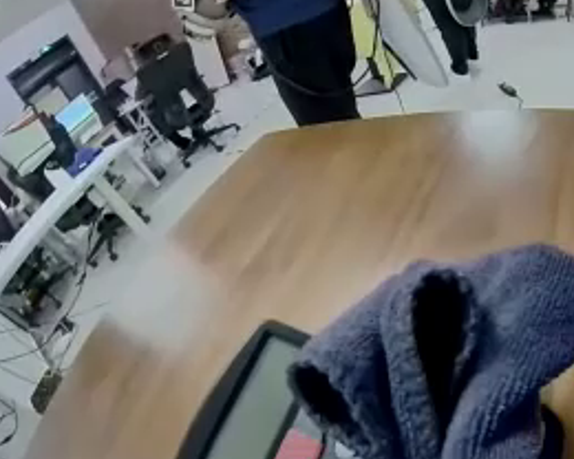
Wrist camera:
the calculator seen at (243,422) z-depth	13.9 cm
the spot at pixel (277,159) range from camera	44.3 cm
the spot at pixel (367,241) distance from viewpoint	23.9 cm
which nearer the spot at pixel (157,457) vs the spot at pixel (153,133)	the spot at pixel (157,457)
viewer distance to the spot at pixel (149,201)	350.3 cm
